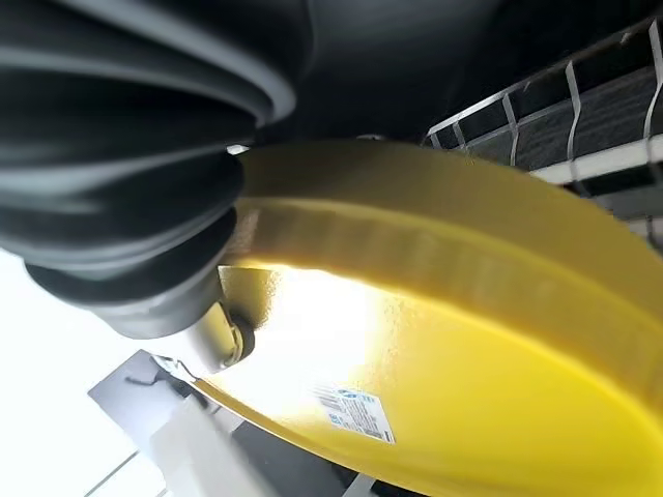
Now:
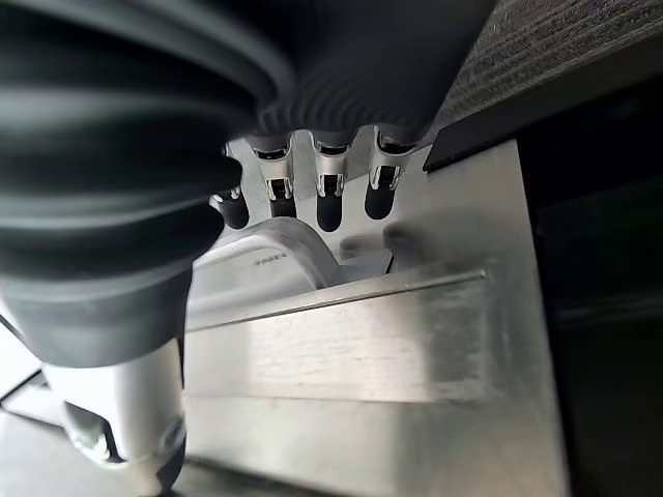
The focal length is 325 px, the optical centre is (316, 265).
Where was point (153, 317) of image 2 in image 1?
on the gripper
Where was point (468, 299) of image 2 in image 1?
out of view
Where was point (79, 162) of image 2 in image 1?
on the gripper
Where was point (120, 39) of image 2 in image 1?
on the gripper
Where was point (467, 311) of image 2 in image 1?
out of view
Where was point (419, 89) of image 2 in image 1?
on the gripper
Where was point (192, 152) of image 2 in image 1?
on the gripper
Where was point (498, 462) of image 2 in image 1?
out of view
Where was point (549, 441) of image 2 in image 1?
out of view
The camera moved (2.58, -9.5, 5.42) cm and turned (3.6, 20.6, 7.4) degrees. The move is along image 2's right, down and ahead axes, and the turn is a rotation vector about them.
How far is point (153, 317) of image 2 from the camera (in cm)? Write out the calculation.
Match in image 1: it moves with the camera, so can't triangulate
Estimated depth ≈ 6.2 cm
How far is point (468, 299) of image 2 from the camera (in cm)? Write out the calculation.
Match in image 1: out of view, so can't triangulate
Estimated depth ≈ 13.5 cm
